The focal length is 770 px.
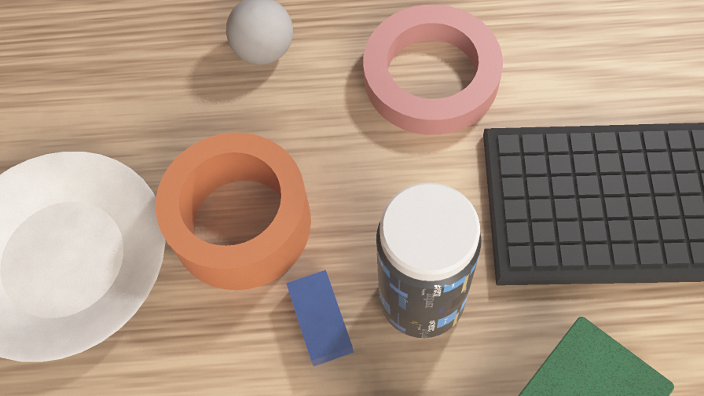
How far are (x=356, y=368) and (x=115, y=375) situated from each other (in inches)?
6.94

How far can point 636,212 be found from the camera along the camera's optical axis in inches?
23.01

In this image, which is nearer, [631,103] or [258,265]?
[258,265]

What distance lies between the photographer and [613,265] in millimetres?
571

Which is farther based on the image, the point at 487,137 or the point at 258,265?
the point at 487,137

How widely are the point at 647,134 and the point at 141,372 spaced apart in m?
0.429

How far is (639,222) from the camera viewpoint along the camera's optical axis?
1.906ft

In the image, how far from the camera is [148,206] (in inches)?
23.81

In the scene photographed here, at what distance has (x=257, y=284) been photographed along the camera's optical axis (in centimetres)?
58.6

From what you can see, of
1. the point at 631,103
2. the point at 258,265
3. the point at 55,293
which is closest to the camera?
the point at 258,265

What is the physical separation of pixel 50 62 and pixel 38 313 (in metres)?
0.234

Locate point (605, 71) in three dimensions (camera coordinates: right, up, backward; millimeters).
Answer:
(215, 108, -659)

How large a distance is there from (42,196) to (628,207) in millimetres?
462

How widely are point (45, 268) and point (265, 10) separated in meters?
0.269

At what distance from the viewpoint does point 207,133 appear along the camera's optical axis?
0.652 m

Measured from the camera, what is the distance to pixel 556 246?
1.900 feet

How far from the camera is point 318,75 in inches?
26.40

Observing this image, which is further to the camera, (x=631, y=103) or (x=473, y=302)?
(x=631, y=103)

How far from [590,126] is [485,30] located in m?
0.119

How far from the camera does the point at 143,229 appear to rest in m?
0.602

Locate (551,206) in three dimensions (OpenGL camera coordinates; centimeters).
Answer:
(15.2, -0.6, -59.3)

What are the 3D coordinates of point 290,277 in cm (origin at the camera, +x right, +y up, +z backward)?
(-4.7, -6.1, -59.3)

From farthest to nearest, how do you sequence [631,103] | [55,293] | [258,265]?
[631,103] → [55,293] → [258,265]
